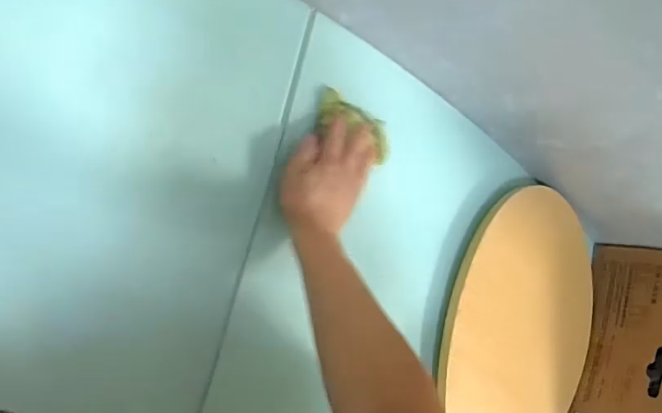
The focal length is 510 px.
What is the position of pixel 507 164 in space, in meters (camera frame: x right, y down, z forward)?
(0.277, -0.074, 0.754)

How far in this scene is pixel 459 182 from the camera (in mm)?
682

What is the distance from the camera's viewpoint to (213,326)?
0.465m

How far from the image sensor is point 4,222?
0.363 metres

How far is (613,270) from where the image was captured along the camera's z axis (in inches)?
35.46

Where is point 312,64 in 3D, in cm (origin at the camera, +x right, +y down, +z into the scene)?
(-1.4, -15.9, 55.1)

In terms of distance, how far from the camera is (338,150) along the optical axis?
1.693 ft

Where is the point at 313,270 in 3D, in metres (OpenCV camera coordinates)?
(-0.015, 0.055, 0.436)

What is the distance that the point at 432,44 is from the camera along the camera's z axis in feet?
1.885

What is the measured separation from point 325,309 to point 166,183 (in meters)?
0.184

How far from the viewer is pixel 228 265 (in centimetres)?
47.8

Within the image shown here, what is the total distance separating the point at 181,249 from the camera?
0.452 m

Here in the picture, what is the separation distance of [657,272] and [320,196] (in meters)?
0.768

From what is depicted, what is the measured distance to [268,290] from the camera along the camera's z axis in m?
0.495
